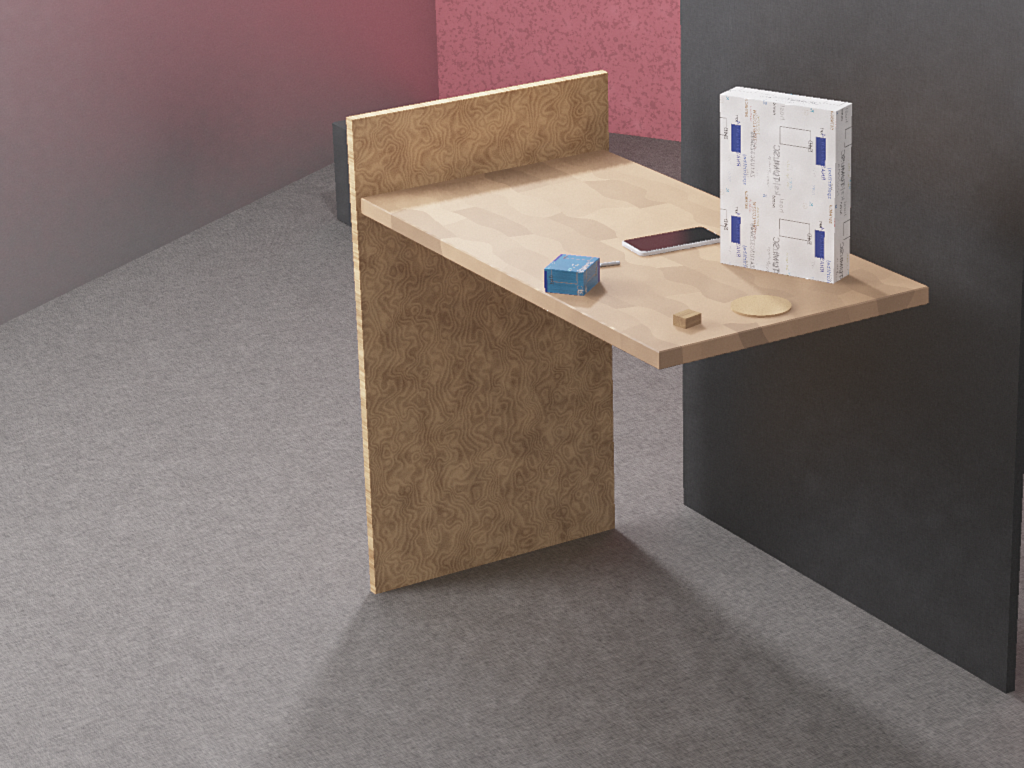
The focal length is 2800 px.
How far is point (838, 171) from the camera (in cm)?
441.5
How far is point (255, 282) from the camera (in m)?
6.96
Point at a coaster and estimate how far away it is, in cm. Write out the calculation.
Position in the image: (760, 306)
Opposite edges: (730, 306), (790, 306)
Apparent size = 790 - 730 = 60 px
Actual size ~ 9.3 cm
Distance = focal length * actual size / apparent size = 2800 * 9.3 / 60 = 434.0 cm
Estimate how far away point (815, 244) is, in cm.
446.9
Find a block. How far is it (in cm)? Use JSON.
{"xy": [687, 319], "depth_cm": 429.3}
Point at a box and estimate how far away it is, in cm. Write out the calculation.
Position in the image: (785, 183)
Opposite edges: (783, 274), (786, 94)
Apparent size = sqrt((786 - 783)**2 + (274 - 94)**2) = 180 px
Actual size ~ 29.5 cm
Distance = focal length * actual size / apparent size = 2800 * 29.5 / 180 = 458.9 cm
